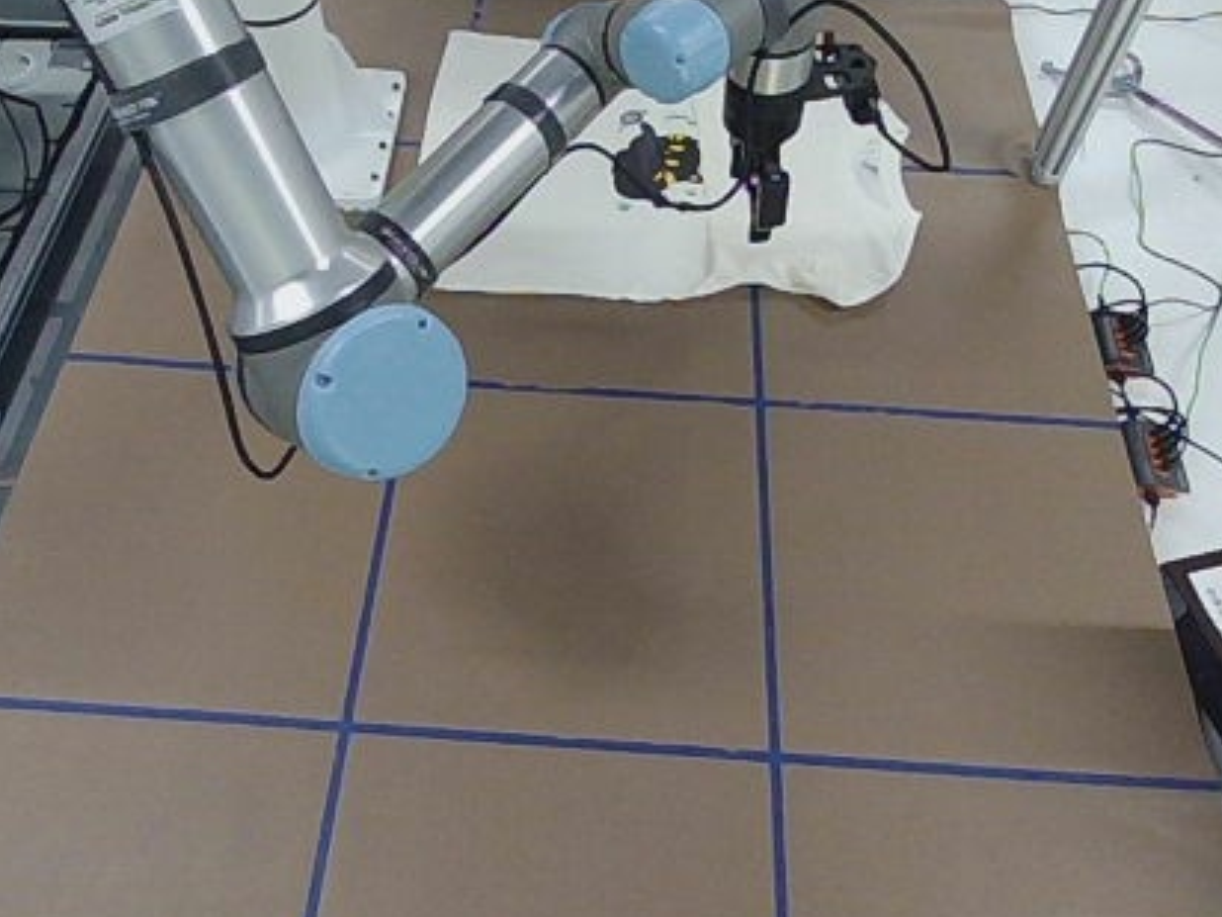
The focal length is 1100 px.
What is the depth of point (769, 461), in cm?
118.8
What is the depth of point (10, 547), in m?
1.12
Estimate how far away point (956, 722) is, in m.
1.02
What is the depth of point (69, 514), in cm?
114.8
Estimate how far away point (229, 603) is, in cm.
108.9
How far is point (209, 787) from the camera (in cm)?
98.6
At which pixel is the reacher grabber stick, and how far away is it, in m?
(1131, 81), 1.696 m
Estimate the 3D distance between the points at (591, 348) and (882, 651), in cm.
46.4
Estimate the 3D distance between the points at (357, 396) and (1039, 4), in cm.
163.3
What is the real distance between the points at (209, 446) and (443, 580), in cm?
30.2
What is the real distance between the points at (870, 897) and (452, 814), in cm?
36.7
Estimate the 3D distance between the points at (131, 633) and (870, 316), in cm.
89.1
